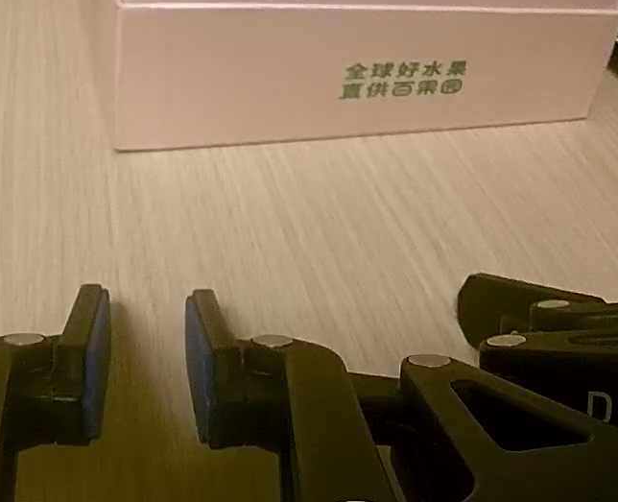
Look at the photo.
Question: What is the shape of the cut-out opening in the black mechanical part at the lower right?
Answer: Roughly triangular

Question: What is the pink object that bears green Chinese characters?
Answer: The pink object with green Chinese characters is a box.

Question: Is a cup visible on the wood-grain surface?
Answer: No, there is no cup visible on the surface.

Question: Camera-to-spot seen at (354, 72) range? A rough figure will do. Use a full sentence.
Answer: The camera is separated from the spot seen at (354, 72) by 24 cm.

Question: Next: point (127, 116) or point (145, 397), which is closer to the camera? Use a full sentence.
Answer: Depth-wise, of point (127, 116) and point (145, 397), the nearer is point (145, 397).

